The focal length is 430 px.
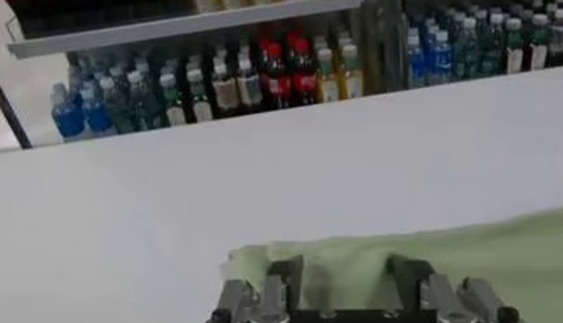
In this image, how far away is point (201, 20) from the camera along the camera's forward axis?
3.389 ft

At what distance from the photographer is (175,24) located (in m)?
1.03

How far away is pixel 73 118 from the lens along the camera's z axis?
109.3 cm

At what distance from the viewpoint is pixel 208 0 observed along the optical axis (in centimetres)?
105.1

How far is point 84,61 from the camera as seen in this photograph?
1.17 metres

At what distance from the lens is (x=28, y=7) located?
3.412ft

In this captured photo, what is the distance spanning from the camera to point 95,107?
1.10 m

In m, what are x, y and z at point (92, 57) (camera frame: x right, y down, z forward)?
(-0.482, -0.269, 1.168)

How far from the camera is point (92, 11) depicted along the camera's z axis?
105.2 cm

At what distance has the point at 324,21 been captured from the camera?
1.16 metres
